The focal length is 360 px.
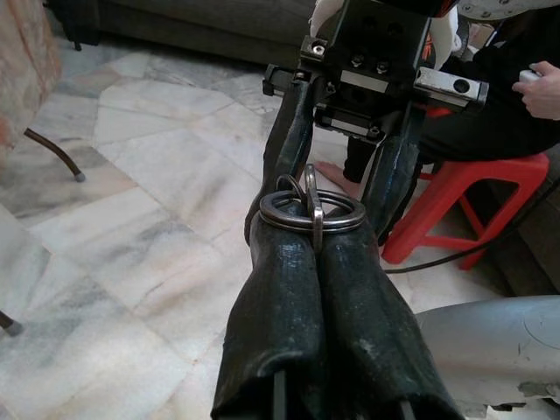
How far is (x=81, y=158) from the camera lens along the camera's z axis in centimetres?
116.5

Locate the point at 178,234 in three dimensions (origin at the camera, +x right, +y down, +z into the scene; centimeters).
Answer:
(-31.8, 8.1, 105.4)

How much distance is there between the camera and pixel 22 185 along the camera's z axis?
3.413 ft

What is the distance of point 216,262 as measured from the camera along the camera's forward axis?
1025 millimetres

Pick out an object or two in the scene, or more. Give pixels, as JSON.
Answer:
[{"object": "key ring", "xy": [311, 212]}]

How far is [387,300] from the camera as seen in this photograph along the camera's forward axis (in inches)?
2.41

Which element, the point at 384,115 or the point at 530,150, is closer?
the point at 384,115

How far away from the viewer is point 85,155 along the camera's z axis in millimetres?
1178

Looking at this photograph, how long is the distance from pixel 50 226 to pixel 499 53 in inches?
49.47

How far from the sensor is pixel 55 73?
1.006 meters

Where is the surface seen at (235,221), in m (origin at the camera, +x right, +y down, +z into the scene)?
(-0.157, 0.045, 1.141)

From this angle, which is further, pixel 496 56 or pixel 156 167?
pixel 156 167

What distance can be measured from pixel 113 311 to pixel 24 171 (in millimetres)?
565

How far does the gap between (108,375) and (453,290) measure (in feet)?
3.411

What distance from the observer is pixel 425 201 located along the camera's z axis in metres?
1.002

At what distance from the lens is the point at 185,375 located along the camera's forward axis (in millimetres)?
806

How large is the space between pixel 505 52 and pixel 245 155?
0.886m

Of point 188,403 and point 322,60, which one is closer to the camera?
point 322,60
